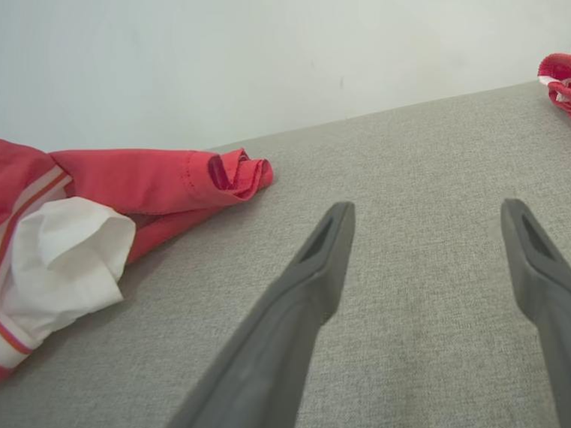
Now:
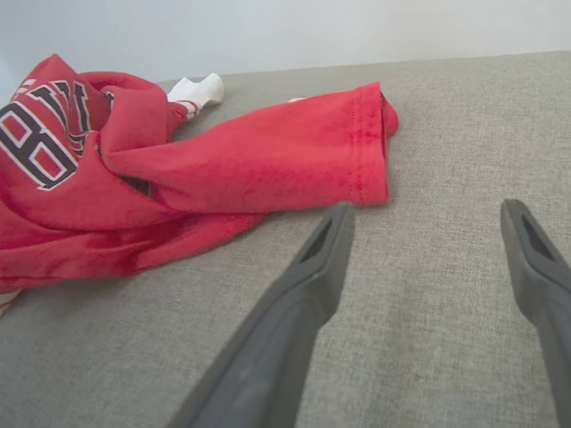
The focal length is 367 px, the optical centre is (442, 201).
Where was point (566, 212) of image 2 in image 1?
[353, 249]
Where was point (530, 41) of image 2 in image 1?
[378, 101]
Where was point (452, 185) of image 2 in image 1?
[268, 245]
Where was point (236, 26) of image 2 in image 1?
[96, 127]
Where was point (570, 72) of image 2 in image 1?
[385, 129]
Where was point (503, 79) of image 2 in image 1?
[331, 144]
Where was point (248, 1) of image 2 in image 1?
[104, 102]
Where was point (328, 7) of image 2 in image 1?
[186, 97]
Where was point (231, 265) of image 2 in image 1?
[70, 358]
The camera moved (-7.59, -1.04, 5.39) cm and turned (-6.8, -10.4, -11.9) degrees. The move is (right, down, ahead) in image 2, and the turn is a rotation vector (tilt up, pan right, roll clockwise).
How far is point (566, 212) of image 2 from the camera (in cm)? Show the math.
Same point in image 1: (353, 249)
Lens distortion: small
Corrected for the turn = (353, 249) rotated by (6.8, 10.4, 11.9) degrees = (418, 193)
Parallax in x = 418 - 566 = -148 px
Pixels from centre = 418 - 442 = -24 px
Depth = (focal length * move right - pixels from centre * move ahead) / parallax = (367 * (-7.59) - (-24) * 5.39) / (-148) = (-2785.53 - (-129.36)) / (-148) = -2656.17 / (-148) = 17.9 cm
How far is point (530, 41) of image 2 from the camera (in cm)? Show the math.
Same point in image 1: (378, 101)
Lens distortion: small
Corrected for the turn = (378, 101) rotated by (6.8, 10.4, 11.9) degrees = (471, 49)
Parallax in x = 471 - 530 = -59 px
Pixels from centre = 471 - 442 = 29 px
Depth = (focal length * move right - pixels from centre * move ahead) / parallax = (367 * (-7.59) - 29 * 5.39) / (-59) = (-2785.53 - 156.31) / (-59) = -2941.84 / (-59) = 49.9 cm
